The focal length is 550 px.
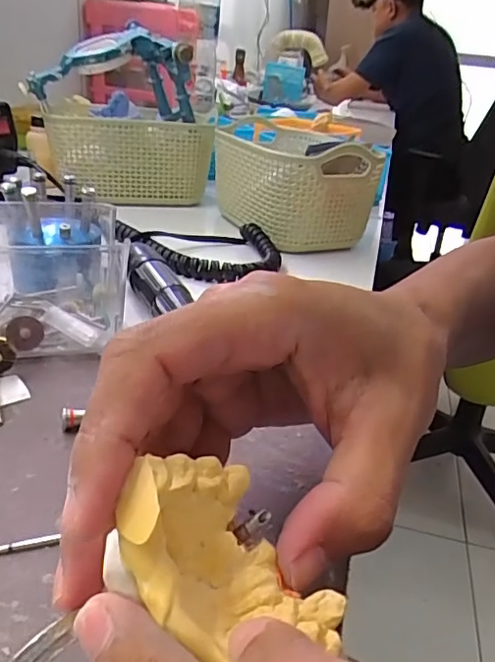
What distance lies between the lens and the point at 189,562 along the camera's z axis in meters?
0.131

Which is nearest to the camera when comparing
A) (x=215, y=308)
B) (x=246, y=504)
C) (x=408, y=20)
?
(x=215, y=308)

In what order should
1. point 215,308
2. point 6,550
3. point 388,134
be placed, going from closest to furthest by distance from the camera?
point 215,308 < point 6,550 < point 388,134

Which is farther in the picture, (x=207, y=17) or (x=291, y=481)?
(x=207, y=17)

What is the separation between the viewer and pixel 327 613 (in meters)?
0.128

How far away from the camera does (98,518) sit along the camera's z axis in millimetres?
118

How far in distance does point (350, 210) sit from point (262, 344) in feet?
1.169

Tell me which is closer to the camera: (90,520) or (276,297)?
(90,520)

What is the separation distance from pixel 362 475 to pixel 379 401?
0.97 inches

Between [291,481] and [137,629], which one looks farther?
[291,481]

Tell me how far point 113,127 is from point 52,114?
0.056m

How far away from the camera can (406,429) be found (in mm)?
158

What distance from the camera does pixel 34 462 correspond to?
0.217m

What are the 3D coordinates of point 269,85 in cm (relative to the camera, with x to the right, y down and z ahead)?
(6.6, -73.4, 165.9)

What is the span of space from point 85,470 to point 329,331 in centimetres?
7.7

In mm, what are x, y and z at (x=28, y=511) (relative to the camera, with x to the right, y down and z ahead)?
(-78, 65, 195)

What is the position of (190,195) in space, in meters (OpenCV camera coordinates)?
(-0.061, -0.143, 0.585)

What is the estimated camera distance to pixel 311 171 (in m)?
0.441

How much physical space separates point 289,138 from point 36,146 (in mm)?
275

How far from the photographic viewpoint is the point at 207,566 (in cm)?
13.2

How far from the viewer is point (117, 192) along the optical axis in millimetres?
560

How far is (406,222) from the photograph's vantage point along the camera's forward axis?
2.138 metres

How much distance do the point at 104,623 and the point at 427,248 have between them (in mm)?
2528
